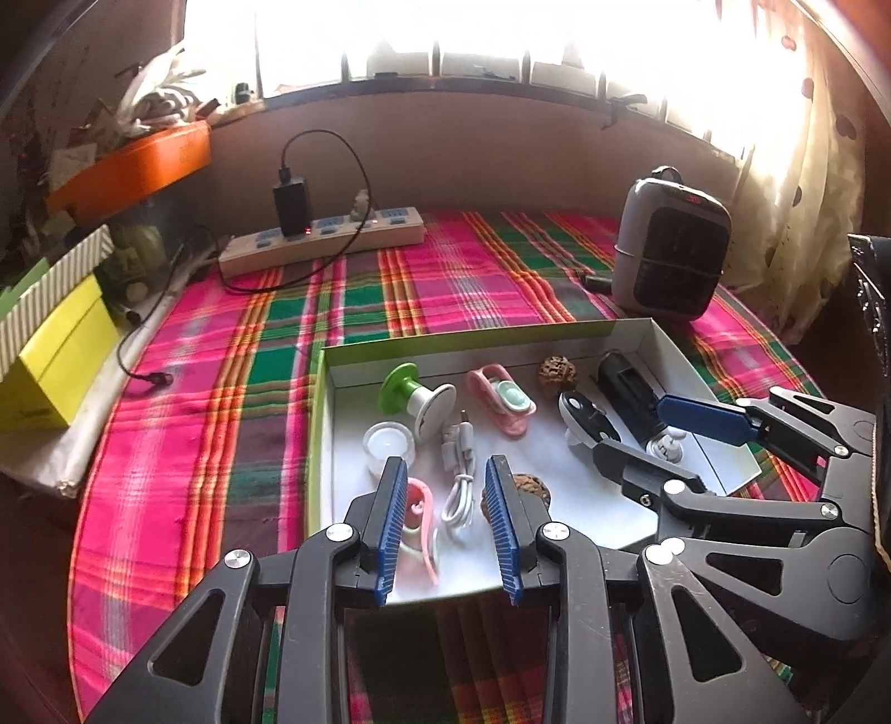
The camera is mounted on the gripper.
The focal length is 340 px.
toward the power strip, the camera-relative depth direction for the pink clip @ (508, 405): farther
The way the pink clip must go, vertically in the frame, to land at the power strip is up.
